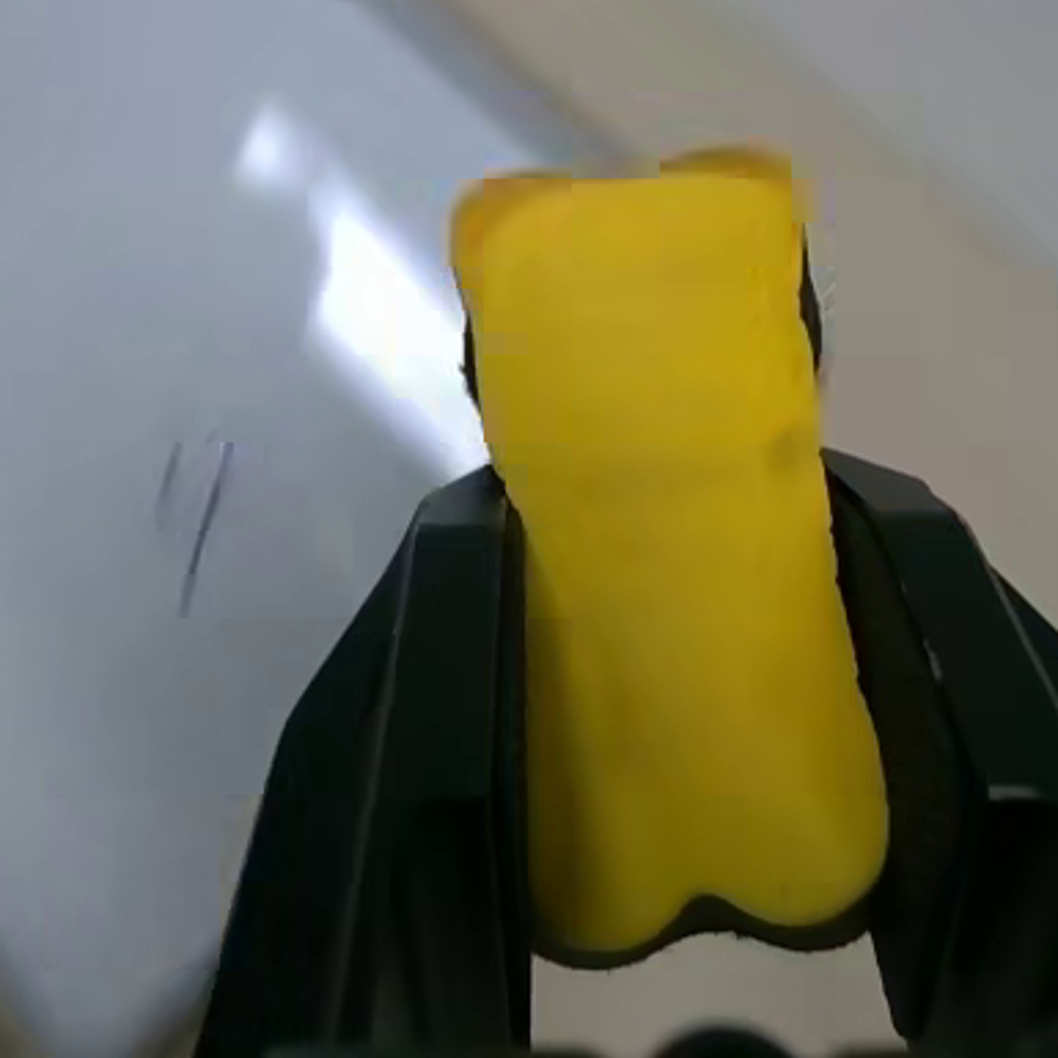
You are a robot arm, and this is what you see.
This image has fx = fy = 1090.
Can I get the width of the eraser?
2.3 centimetres
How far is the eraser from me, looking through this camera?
7.6 centimetres
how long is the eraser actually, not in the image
5.4 centimetres
